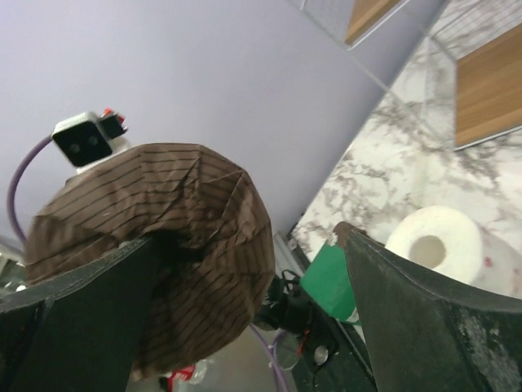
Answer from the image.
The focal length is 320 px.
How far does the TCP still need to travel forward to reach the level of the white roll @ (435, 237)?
9.5 cm
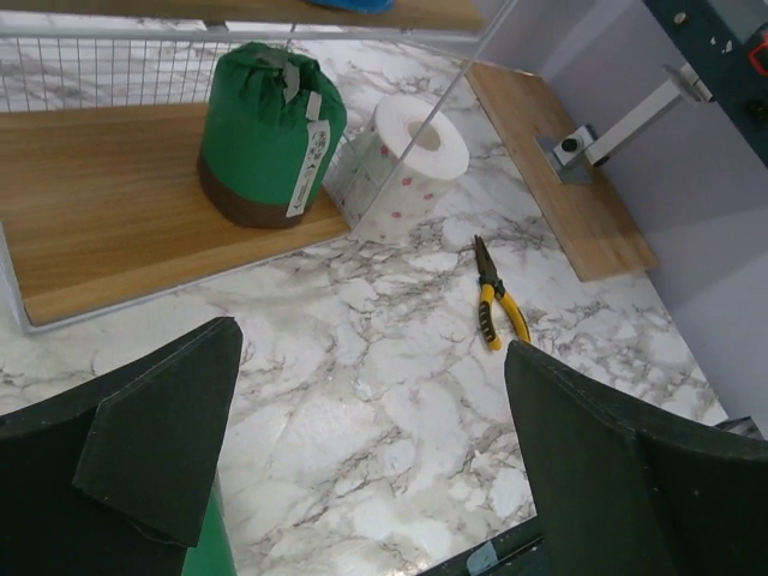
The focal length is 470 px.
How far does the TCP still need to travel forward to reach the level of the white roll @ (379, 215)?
29.7 cm
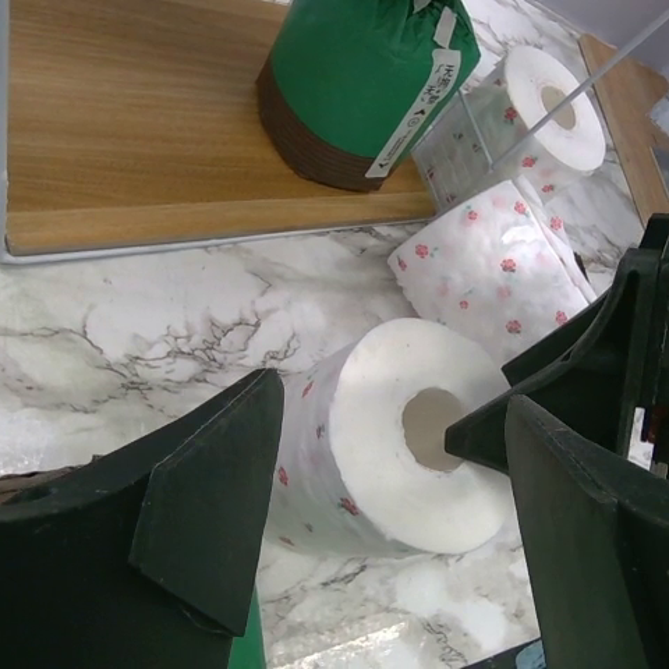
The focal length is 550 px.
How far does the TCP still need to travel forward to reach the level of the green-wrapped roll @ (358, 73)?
23.5 cm
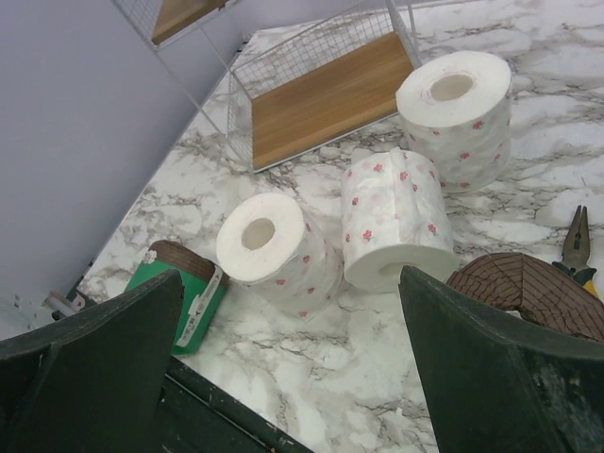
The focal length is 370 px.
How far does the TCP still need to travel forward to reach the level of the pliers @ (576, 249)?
12.6 cm
